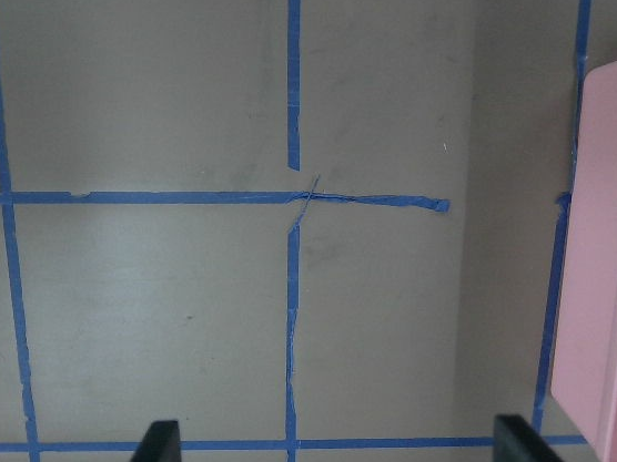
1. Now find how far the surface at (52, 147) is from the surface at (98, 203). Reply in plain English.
From the surface at (98, 203) to the surface at (52, 147) it is 0.057 m.
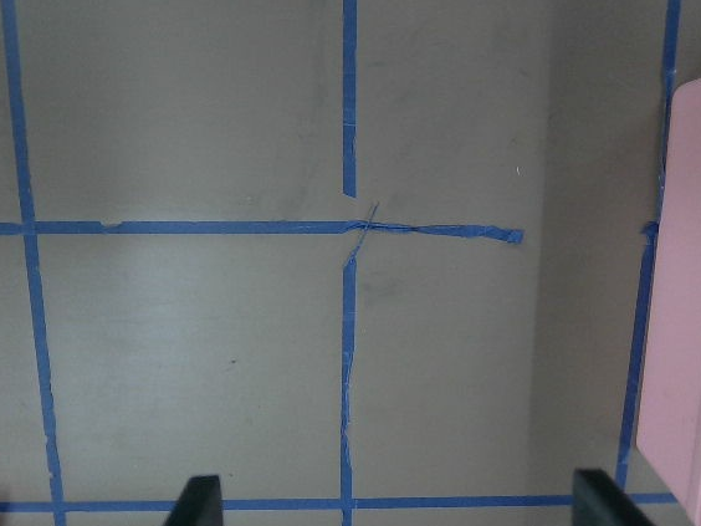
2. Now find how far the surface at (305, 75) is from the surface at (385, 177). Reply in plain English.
From the surface at (385, 177) to the surface at (305, 75) it is 0.094 m.
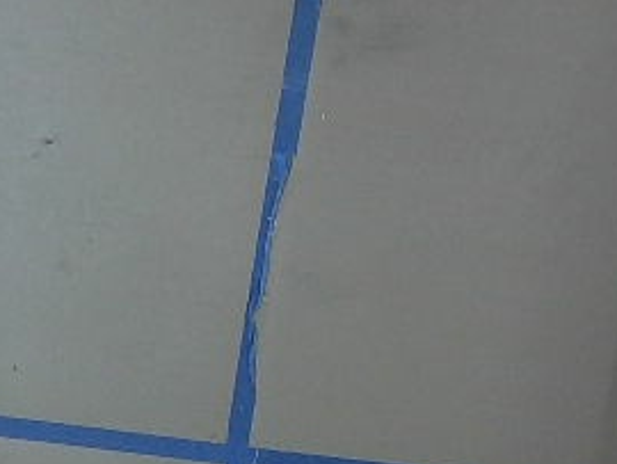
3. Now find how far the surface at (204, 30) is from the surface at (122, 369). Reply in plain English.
From the surface at (122, 369) to the surface at (204, 30) it is 0.146 m.
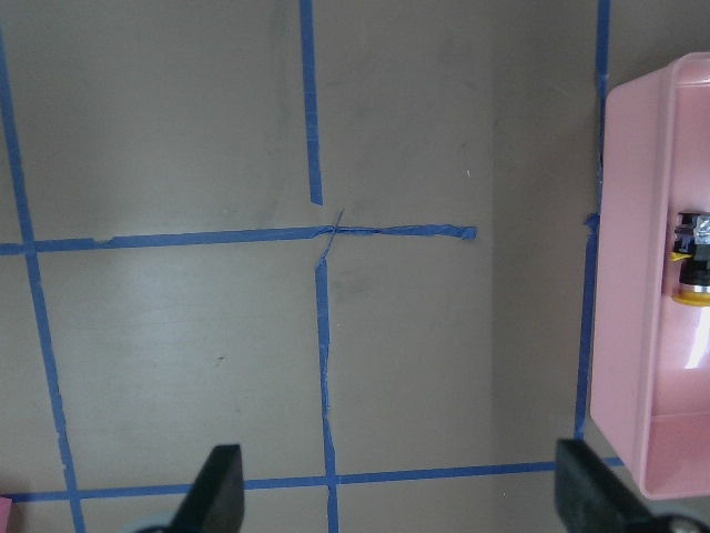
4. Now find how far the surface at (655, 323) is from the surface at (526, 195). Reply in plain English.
From the surface at (526, 195) to the surface at (655, 323) it is 0.141 m.
